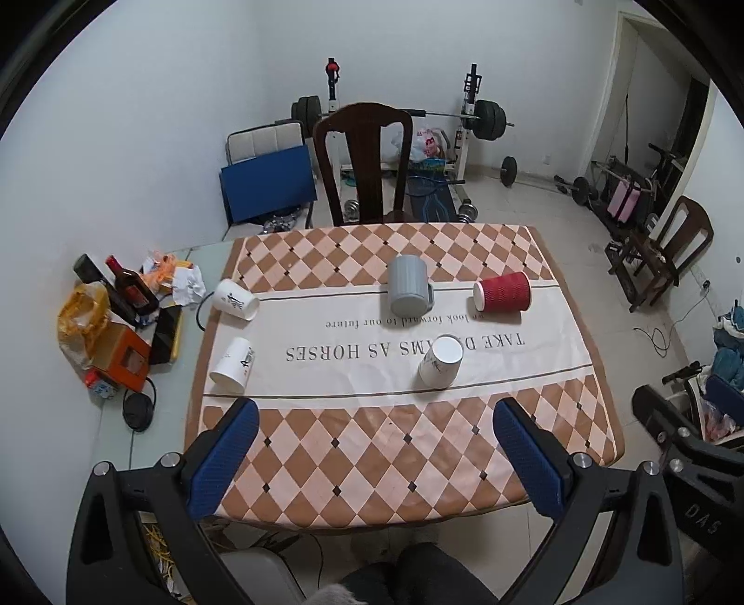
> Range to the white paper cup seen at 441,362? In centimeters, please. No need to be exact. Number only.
44
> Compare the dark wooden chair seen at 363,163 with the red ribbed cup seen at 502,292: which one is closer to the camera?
red ribbed cup
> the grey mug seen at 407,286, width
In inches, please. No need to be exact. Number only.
4
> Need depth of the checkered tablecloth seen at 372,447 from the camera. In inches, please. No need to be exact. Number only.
17
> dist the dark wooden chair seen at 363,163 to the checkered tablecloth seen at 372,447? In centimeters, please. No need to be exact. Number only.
109
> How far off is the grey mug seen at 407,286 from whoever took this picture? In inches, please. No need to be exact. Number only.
21
